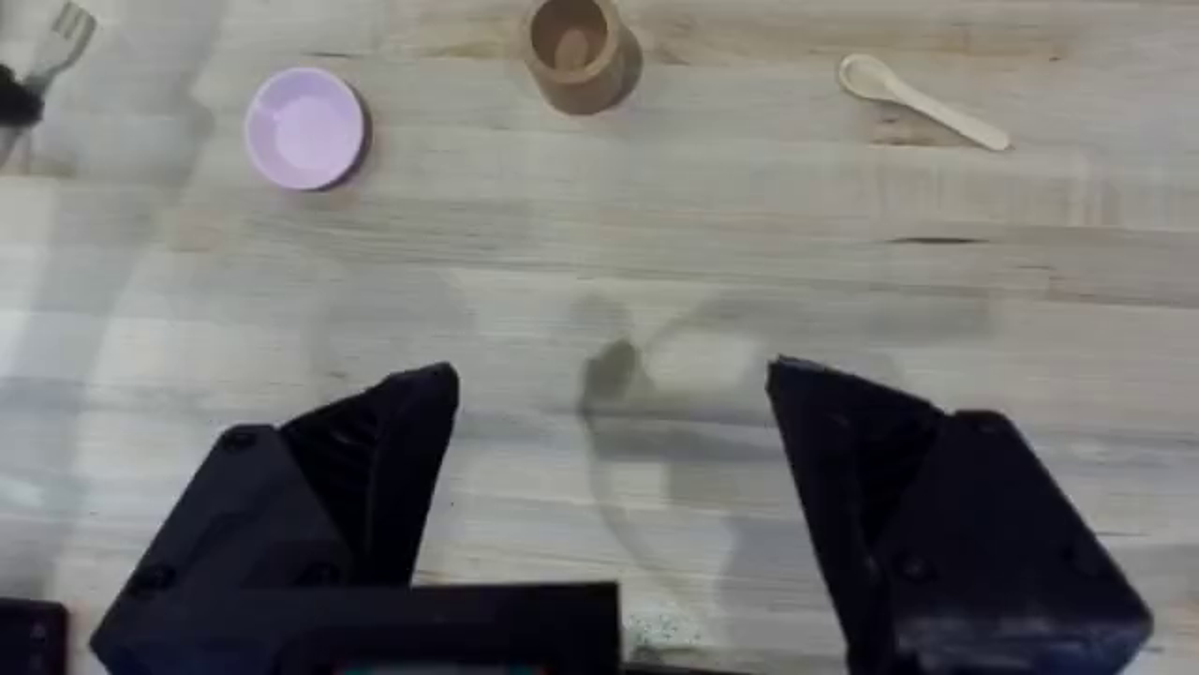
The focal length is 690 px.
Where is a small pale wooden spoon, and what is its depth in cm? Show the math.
Position in the image: (920, 100)
Endpoints: (839, 64), (1007, 148)
Size in pixels = sqrt((1007 - 839)**2 + (148 - 64)**2) = 188 px
Physical size ~ 11.3 cm
Depth = focal length * physical size / size in pixels = 690 * 11.3 / 188 = 41.5 cm
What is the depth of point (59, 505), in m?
0.464
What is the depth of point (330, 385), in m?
0.450
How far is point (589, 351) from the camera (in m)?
0.437
